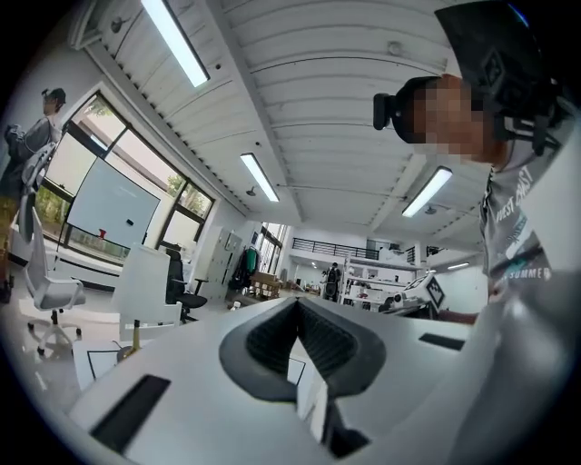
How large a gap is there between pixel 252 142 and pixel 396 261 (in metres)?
3.63

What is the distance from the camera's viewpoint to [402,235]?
3.11 meters

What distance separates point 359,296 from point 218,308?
3136 millimetres

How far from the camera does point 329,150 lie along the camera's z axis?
1.71 metres

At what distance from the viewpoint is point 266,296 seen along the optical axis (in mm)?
3963

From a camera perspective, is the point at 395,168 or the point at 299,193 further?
the point at 299,193

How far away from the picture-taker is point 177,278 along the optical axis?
1.76 meters

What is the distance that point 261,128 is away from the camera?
4.519ft

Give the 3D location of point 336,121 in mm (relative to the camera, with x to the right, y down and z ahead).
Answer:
(501, -1281, 1285)

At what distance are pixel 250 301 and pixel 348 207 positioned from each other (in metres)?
3.35

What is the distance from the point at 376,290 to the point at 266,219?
11.586 feet

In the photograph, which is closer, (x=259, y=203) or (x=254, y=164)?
(x=254, y=164)

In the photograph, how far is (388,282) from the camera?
247.0cm

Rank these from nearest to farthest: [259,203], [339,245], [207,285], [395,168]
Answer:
1. [395,168]
2. [207,285]
3. [259,203]
4. [339,245]

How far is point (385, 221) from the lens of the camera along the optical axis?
3.00 m

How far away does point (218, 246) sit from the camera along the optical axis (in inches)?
116.12

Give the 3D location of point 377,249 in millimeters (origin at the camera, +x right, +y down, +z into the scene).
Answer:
(3292, 637, 4864)
